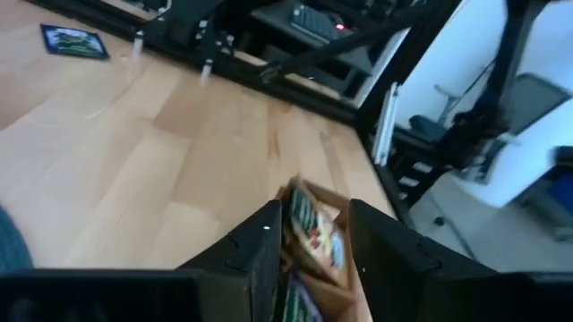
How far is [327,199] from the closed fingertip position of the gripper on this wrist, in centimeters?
14.3

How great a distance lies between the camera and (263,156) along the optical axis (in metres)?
0.370

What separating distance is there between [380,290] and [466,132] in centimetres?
65.0

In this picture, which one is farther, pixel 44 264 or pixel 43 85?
pixel 43 85

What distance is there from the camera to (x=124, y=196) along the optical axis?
9.43 inches

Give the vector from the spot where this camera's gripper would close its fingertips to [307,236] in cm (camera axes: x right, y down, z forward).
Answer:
(0.3, 3.1, 9.0)

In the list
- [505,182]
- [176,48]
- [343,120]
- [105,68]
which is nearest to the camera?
[105,68]

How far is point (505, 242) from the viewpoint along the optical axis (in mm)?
2172

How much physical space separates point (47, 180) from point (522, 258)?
8.981ft

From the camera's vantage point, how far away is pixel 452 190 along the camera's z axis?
2527mm

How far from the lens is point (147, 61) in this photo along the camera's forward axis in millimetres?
432

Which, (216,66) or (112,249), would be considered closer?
(112,249)

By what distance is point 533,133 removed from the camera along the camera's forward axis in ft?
7.694

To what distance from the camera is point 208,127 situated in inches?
14.50

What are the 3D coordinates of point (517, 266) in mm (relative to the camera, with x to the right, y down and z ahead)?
(1561, 706, 1962)

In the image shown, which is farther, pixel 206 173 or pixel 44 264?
pixel 206 173

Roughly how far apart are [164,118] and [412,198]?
0.560 meters

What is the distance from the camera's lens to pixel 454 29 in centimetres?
255.4

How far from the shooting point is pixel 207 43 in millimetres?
495

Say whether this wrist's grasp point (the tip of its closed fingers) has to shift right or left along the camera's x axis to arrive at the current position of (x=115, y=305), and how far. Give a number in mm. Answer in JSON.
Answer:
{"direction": "left", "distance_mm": 32}

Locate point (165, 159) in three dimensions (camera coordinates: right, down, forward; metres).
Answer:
(-0.125, -0.004, 0.293)

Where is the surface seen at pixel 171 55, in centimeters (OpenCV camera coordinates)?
(-18.8, -17.5, 46.1)

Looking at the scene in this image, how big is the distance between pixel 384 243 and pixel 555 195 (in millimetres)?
3648

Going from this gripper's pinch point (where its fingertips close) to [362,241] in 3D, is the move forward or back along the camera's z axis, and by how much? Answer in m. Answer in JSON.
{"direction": "back", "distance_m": 0.019}

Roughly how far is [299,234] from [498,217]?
2926mm

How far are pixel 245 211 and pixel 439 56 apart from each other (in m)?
2.971

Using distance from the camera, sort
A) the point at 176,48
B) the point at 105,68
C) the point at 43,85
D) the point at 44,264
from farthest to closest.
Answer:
the point at 176,48
the point at 105,68
the point at 43,85
the point at 44,264
